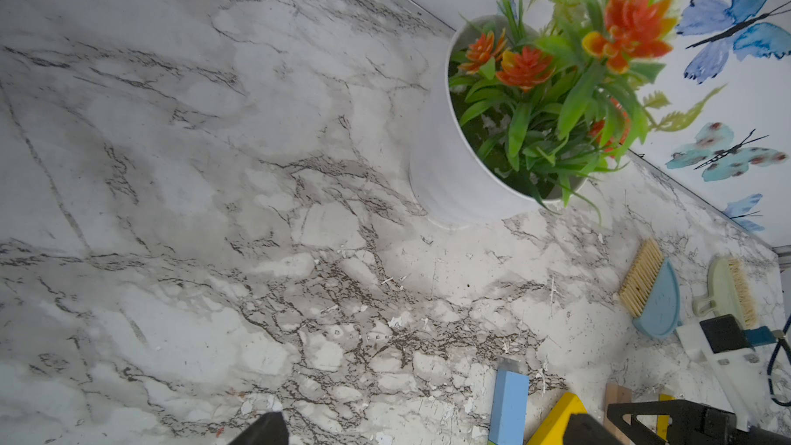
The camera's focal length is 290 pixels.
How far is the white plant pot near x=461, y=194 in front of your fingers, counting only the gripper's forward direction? Close to 14.6 centimeters.
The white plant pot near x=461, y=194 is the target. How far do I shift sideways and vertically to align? 2.8 centimeters to the right and 3.1 centimeters up, roughly.
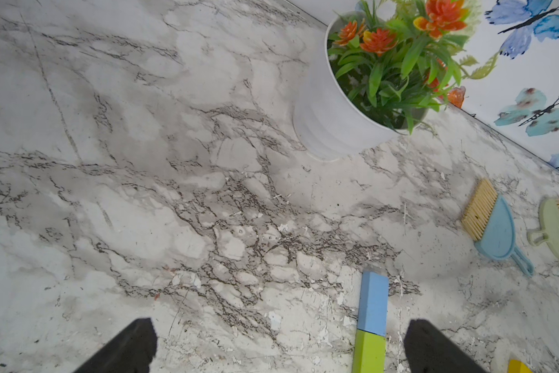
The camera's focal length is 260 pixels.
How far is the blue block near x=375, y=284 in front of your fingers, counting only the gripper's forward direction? Close to 16.0 centimeters.
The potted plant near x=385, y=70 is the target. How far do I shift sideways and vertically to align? 8.8 centimeters to the right and 6.6 centimeters up, roughly.
